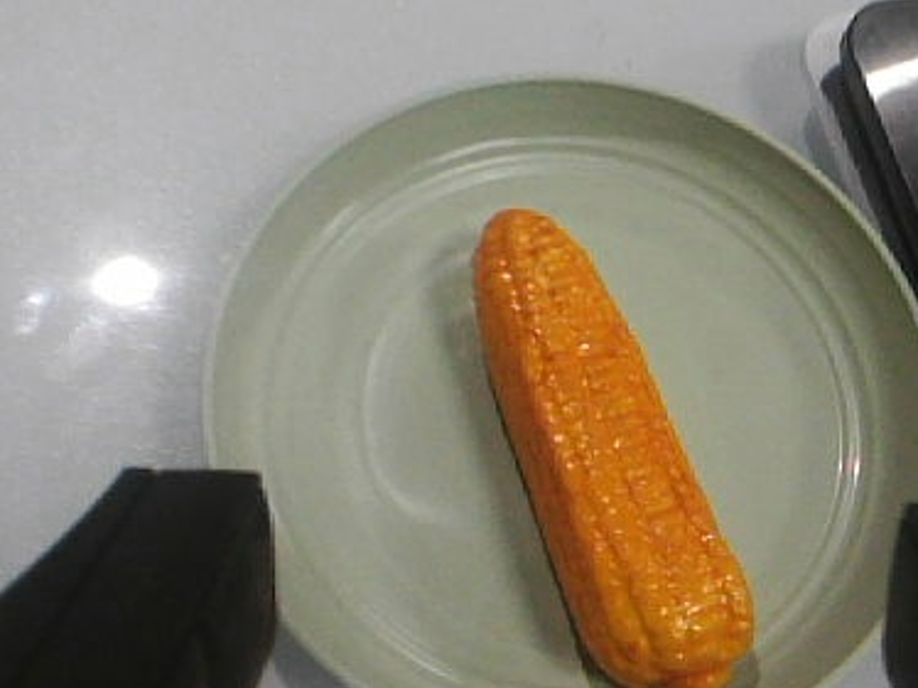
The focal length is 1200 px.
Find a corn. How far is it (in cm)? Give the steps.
Position in the image: (651, 578)
Opposite edges: (529, 489), (672, 423)
Span in pixels = sqrt((672 - 529)^2 + (489 - 423)^2) = 157 px
Real span ≈ 3.9 cm
Depth = focal length * real span / span in pixels = 1200 * 3.9 / 157 = 29.8 cm
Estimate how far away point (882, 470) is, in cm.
33.3
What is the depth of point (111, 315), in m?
0.34
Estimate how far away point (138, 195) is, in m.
0.35
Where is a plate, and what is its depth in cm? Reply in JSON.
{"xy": [771, 310], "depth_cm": 36.1}
